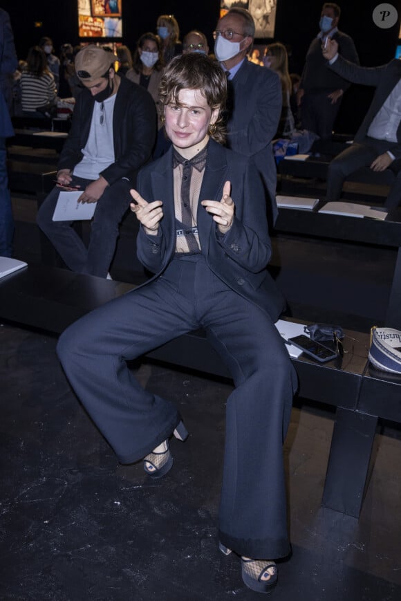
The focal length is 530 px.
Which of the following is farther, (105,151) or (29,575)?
(105,151)

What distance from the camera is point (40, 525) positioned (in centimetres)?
163

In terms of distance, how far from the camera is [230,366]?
64.3 inches

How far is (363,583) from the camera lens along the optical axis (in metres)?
1.47

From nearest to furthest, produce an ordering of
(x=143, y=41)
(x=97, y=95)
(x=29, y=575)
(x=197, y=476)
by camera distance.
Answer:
(x=29, y=575) → (x=197, y=476) → (x=97, y=95) → (x=143, y=41)

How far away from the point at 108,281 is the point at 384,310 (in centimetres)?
172

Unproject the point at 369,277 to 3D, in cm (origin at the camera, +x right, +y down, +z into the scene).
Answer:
(112, -15, 349)

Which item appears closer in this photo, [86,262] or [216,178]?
[216,178]

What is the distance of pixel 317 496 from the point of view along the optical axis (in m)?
1.78

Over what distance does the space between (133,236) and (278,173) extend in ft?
5.53

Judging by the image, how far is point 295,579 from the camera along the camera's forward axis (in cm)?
148

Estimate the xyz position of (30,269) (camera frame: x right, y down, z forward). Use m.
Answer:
(-0.78, -0.14, 2.40)

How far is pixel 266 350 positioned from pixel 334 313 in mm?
1711

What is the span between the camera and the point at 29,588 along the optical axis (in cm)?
141

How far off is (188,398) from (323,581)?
3.26 ft

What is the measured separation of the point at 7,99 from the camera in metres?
4.43

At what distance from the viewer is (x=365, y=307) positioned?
10.4 feet

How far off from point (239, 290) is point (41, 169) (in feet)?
9.62

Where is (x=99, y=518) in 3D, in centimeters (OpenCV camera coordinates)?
(-32, 69, 166)

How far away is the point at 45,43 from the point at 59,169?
6689 millimetres

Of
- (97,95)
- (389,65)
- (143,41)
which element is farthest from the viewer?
(143,41)

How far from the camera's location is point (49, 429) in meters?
2.08

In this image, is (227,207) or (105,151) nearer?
(227,207)
